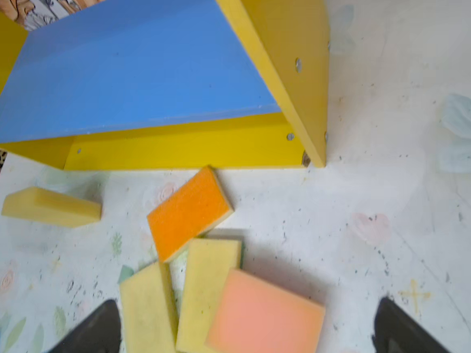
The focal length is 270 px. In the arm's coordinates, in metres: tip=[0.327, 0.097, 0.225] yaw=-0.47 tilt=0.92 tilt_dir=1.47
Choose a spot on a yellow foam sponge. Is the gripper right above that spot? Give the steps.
Yellow foam sponge: at (212, 256)
Spot straight below the gripper: (336, 284)
Offset right in the image ≈ -0.137 m
Offset up in the image ≈ 0.028 m
Image right, in the arm's axes = (cos(yaw), sin(yaw)) = (cos(-0.47), sin(-0.47)) = (0.892, -0.453)
Image up, in the arm's axes = (-sin(yaw), cos(yaw)) = (0.453, 0.892)
Move = offset right × image right + offset up × image up = -0.137 × (0.892, -0.453) + 0.028 × (0.453, 0.892) = (-0.110, 0.087) m
Target = tip + move = (0.327, 0.097) + (-0.110, 0.087) = (0.217, 0.184) m
Distance to move = √((-0.110)² + 0.087²) = 0.140 m
Lined up (within 0.02 m)? 0.140 ≥ 0.02, so no
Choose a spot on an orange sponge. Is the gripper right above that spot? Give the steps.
Orange sponge: at (196, 209)
Spot straight below the gripper: (336, 284)
Offset right in the image ≈ -0.166 m
Offset up in the image ≈ 0.084 m
Image right, in the arm's axes = (cos(yaw), sin(yaw)) = (cos(-0.47), sin(-0.47)) = (0.892, -0.453)
Image up, in the arm's axes = (-sin(yaw), cos(yaw)) = (0.453, 0.892)
Move = offset right × image right + offset up × image up = -0.166 × (0.892, -0.453) + 0.084 × (0.453, 0.892) = (-0.110, 0.150) m
Target = tip + move = (0.327, 0.097) + (-0.110, 0.150) = (0.217, 0.247) m
Distance to move = √((-0.110)² + 0.150²) = 0.186 m
Lined up (within 0.02 m)? 0.186 ≥ 0.02, so no
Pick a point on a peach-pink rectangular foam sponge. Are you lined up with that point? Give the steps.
Peach-pink rectangular foam sponge: at (266, 327)
Spot straight below the gripper: (336, 284)
Offset right in the image ≈ -0.063 m
Offset up in the image ≈ -0.034 m
Image right, in the arm's axes = (cos(yaw), sin(yaw)) = (cos(-0.47), sin(-0.47)) = (0.892, -0.453)
Image up, in the arm's axes = (-sin(yaw), cos(yaw)) = (0.453, 0.892)
Move = offset right × image right + offset up × image up = -0.063 × (0.892, -0.453) + (-0.034) × (0.453, 0.892) = (-0.072, -0.002) m
Target = tip + move = (0.327, 0.097) + (-0.072, -0.002) = (0.255, 0.095) m
Distance to move = √((-0.072)² + (-0.002)²) = 0.072 m
Lined up (within 0.02 m)? 0.072 ≥ 0.02, so no
